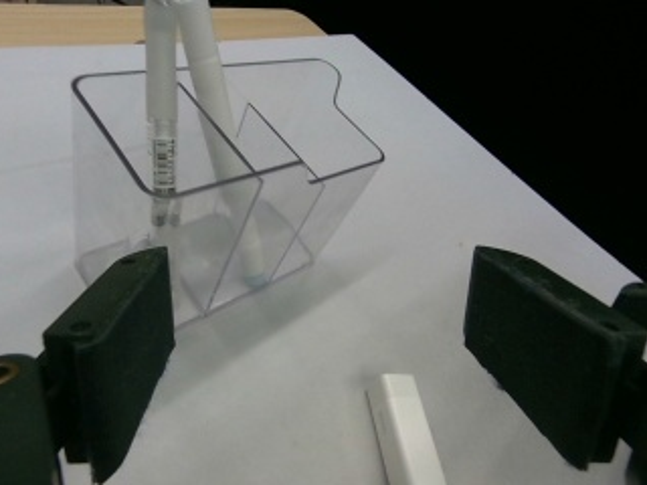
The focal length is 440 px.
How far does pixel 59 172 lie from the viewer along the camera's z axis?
0.238 m

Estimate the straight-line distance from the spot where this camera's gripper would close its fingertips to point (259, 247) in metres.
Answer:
0.089

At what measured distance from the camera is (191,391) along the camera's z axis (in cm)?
19.4

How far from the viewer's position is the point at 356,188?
220 mm

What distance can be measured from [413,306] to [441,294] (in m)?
0.030

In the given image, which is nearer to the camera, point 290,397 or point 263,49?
point 290,397

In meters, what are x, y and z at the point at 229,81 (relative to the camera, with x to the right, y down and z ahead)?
(-0.042, -0.072, 0.194)

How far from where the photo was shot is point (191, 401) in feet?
0.627

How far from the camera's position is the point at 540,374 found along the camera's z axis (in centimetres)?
8.0

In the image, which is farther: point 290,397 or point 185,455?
point 290,397

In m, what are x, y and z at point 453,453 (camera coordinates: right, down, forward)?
(0.067, 0.109, 0.231)

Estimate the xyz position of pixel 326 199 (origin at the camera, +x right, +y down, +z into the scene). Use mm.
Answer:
(1, -20, 205)

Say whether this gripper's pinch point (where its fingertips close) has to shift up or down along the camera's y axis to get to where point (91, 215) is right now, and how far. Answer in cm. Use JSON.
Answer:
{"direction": "up", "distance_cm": 1.9}

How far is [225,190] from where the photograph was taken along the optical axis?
14.2 cm

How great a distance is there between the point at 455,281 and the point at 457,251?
0.108 feet

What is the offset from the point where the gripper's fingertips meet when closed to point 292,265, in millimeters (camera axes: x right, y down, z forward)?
(-18, 6, 138)

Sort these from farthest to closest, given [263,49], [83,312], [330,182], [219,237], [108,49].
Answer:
[263,49]
[108,49]
[330,182]
[219,237]
[83,312]

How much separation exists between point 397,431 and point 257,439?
0.063 meters

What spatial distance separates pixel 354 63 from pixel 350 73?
29 mm

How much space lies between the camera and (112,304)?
7.0 centimetres

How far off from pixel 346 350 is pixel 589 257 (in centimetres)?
28.8

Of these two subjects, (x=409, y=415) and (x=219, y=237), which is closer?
(x=219, y=237)

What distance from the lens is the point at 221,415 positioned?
0.633 ft

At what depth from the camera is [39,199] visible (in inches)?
8.74

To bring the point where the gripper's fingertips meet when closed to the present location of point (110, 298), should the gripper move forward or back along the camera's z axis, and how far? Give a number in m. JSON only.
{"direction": "back", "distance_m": 0.042}

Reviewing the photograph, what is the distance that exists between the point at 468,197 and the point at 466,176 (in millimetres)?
31

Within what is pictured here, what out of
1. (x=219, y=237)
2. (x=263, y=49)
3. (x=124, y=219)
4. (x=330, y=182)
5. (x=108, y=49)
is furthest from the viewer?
(x=263, y=49)
